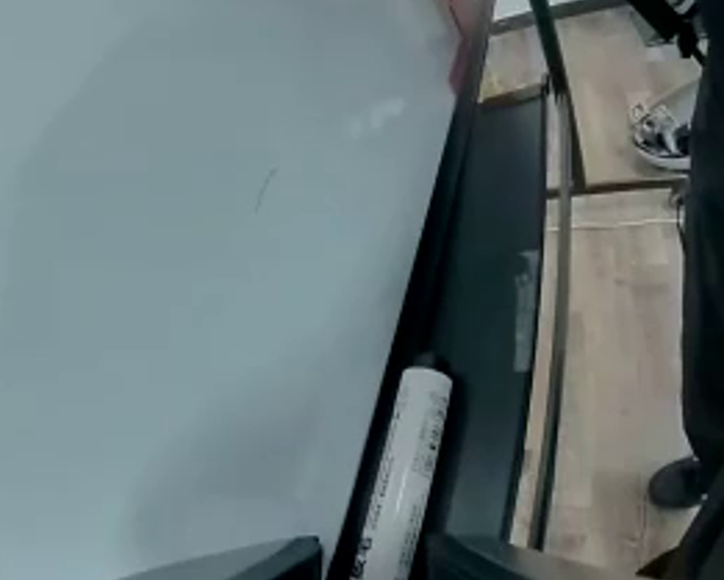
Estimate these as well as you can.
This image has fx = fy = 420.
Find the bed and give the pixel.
I can't spot any bed.
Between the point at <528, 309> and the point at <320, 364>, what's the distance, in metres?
0.07 meters.
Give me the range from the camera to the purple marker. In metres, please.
I don't see a purple marker.
